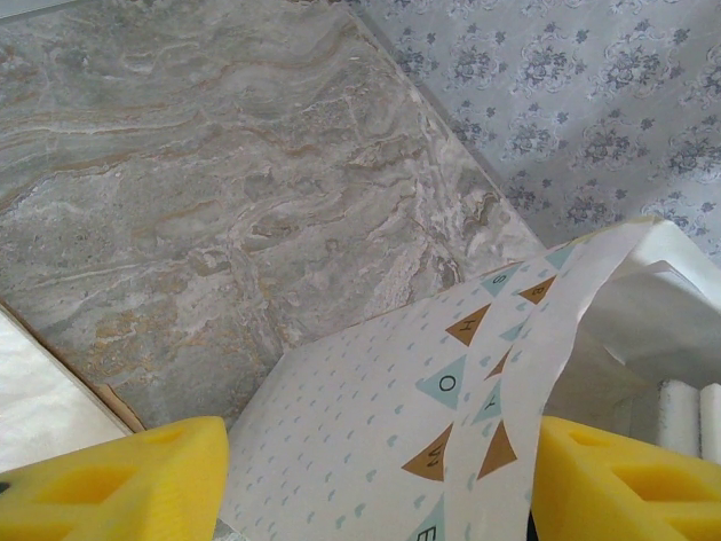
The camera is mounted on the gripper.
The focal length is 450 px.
Of the spot at pixel (x=672, y=363) and the spot at pixel (x=177, y=347), which one is farther from the camera? Tell me briefly. The spot at pixel (x=177, y=347) is the farther one.
What's the distance to the spot at pixel (x=663, y=370) from the camera position? Tell me briefly. I'd say 6.6 inches.
How far does the camera sit from the spot at pixel (x=309, y=305)? Tell me briefly. 14.2 inches from the camera.
